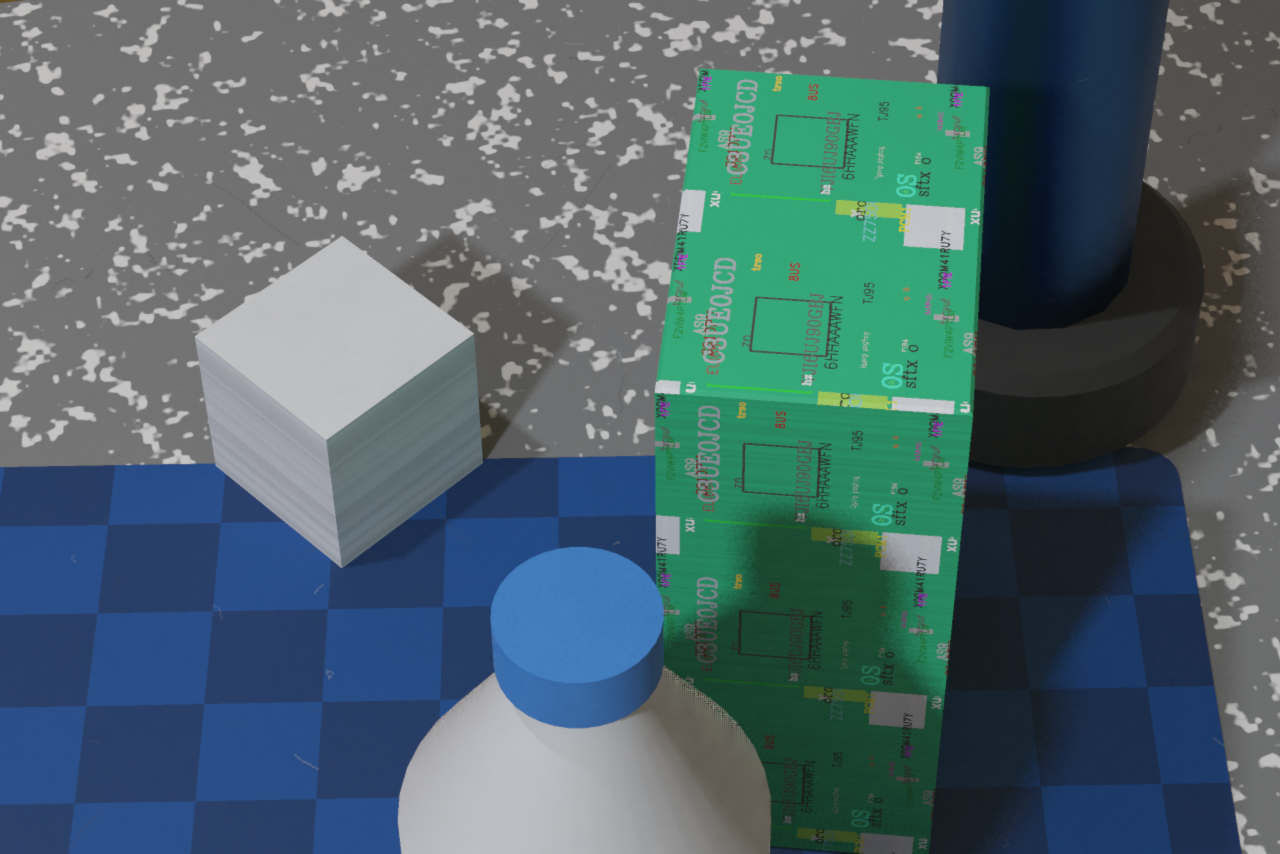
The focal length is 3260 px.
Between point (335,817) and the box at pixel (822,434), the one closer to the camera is the box at pixel (822,434).
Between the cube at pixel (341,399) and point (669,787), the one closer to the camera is point (669,787).
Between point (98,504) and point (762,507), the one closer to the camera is point (762,507).
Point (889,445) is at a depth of 25.6 inches.
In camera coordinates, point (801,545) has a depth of 26.7 inches.
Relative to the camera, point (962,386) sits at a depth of 25.4 inches.
